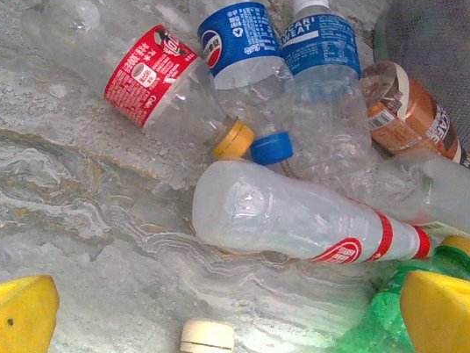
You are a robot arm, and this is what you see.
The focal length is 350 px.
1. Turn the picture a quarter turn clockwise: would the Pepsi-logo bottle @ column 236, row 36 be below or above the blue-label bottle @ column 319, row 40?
above
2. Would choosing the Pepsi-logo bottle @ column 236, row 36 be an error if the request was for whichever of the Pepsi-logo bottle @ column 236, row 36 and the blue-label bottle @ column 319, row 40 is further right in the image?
yes
